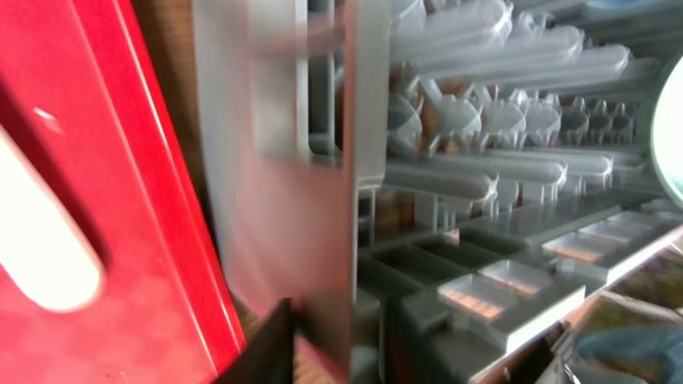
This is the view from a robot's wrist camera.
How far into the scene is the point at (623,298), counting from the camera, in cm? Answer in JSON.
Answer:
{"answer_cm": 194.0}
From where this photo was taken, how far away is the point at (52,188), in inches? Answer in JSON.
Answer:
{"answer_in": 4.5}
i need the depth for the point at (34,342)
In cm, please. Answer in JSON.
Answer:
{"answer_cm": 12.0}
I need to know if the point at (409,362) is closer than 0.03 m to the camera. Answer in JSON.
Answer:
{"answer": false}
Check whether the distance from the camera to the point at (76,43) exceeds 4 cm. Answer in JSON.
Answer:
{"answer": true}
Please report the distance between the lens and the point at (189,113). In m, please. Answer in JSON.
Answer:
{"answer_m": 0.137}
